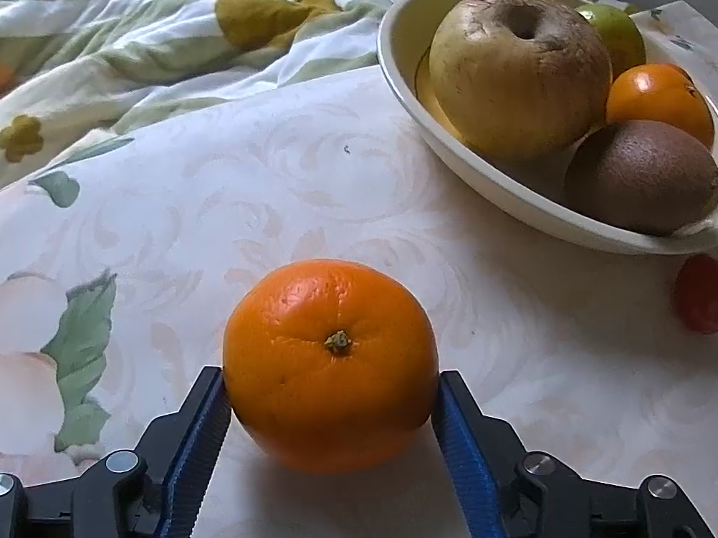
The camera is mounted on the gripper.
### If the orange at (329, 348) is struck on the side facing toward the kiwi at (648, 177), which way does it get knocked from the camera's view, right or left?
left

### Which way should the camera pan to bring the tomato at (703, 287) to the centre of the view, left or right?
right

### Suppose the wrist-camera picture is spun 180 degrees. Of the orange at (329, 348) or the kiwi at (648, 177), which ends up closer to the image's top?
the orange

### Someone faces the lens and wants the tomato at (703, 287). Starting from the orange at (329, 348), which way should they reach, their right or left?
left

